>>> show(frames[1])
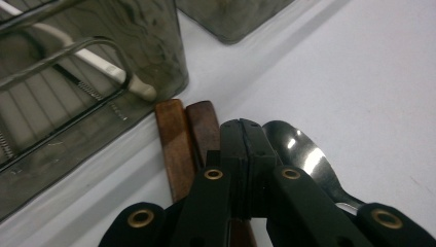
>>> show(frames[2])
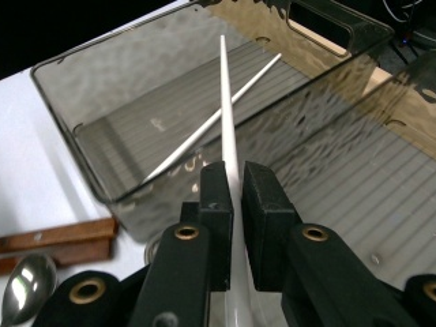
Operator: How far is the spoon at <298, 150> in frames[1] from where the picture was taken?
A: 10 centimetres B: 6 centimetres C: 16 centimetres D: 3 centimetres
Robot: A
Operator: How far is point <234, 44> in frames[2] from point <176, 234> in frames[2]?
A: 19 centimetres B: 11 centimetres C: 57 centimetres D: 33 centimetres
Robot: D
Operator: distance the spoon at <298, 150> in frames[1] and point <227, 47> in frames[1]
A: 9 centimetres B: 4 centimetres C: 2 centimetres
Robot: A
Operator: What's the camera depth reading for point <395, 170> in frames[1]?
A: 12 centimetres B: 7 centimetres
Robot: A
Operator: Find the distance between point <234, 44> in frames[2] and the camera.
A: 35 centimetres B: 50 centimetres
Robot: A
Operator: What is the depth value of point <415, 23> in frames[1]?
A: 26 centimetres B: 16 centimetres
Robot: B
